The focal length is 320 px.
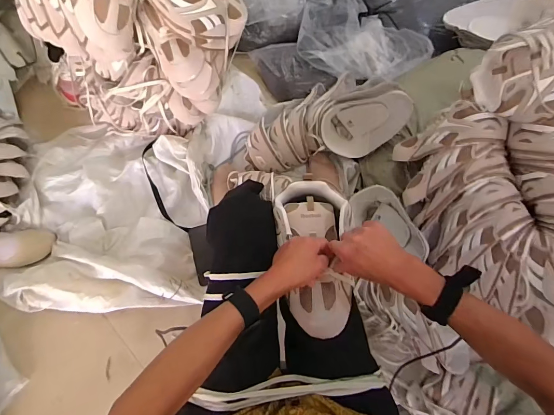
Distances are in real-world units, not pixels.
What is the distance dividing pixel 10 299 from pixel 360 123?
1.006 meters

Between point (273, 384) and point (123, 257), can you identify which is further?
point (123, 257)

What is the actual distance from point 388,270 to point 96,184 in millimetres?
796

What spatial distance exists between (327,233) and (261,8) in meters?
0.823

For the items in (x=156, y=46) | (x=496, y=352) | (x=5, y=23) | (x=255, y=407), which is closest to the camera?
(x=496, y=352)

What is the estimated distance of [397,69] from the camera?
950mm

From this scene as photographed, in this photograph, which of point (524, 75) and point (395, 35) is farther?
point (395, 35)

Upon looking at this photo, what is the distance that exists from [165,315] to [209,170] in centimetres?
41.1

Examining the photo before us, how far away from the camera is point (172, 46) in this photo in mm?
661

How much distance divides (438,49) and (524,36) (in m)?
0.598

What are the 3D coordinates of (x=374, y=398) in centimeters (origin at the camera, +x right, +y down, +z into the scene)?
(14.8, 28.8, 48.1)

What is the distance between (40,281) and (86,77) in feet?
1.721

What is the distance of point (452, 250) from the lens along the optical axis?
2.126 feet

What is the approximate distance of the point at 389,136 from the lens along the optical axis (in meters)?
0.829

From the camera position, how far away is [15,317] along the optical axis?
807 mm

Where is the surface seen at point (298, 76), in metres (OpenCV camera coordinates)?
(0.066, -0.410, 0.997)

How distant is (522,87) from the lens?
1.818 feet

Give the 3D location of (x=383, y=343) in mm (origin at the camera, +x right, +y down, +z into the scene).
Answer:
(270, 345, 806)

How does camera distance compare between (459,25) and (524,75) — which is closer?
(524,75)

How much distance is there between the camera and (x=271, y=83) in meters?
1.045

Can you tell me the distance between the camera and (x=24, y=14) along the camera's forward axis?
69.7 centimetres

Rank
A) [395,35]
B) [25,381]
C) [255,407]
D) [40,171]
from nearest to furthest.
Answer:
1. [255,407]
2. [25,381]
3. [40,171]
4. [395,35]

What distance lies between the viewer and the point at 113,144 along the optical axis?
0.949 m
